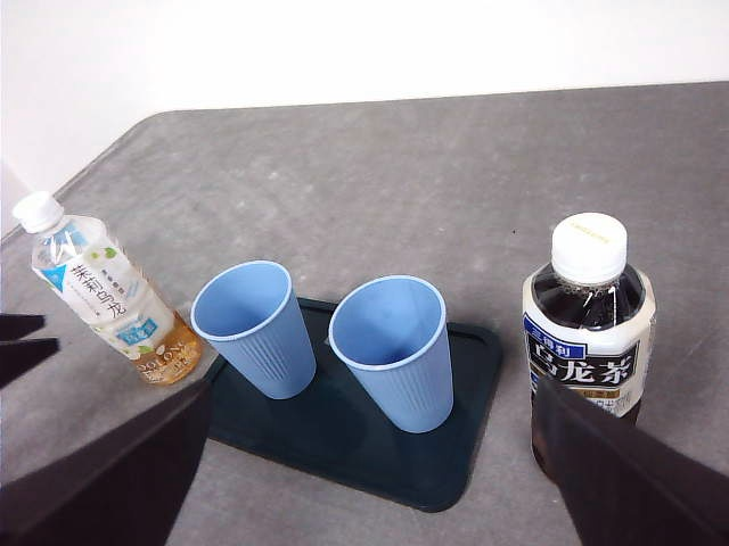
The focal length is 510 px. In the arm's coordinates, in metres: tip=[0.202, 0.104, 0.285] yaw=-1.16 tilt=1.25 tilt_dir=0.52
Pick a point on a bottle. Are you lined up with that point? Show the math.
Bottle: at (80, 261)
Where the gripper would land if lowered vertically: below the picture
Error right in the picture ≈ -0.257 m
Error up in the picture ≈ 0.226 m
Picture right, in the arm's axes = (cos(yaw), sin(yaw)) = (cos(-1.16), sin(-1.16)) = (0.399, -0.917)
Picture up, in the arm's axes = (-sin(yaw), cos(yaw)) = (0.917, 0.399)
Move = error right × picture right + error up × picture up = -0.257 × (0.399, -0.917) + 0.226 × (0.917, 0.399) = (0.105, 0.326) m
Goal = tip + move = (0.202, 0.104) + (0.105, 0.326) = (0.307, 0.430) m
Length of the move = √(0.105² + 0.326²) = 0.342 m
Lined up (within 0.02 m)? 0.342 ≥ 0.02, so no
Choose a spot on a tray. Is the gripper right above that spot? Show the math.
Tray: at (330, 432)
Where the gripper would land if lowered vertically: below the picture
Error right in the picture ≈ -0.116 m
Error up in the picture ≈ 0.156 m
Picture right, in the arm's axes = (cos(yaw), sin(yaw)) = (cos(-1.16), sin(-1.16)) = (0.399, -0.917)
Picture up, in the arm's axes = (-sin(yaw), cos(yaw)) = (0.917, 0.399)
Move = error right × picture right + error up × picture up = -0.116 × (0.399, -0.917) + 0.156 × (0.917, 0.399) = (0.097, 0.169) m
Goal = tip + move = (0.202, 0.104) + (0.097, 0.169) = (0.299, 0.273) m
Length of the move = √(0.097² + 0.169²) = 0.195 m
Lined up (within 0.02 m)? 0.195 ≥ 0.02, so no
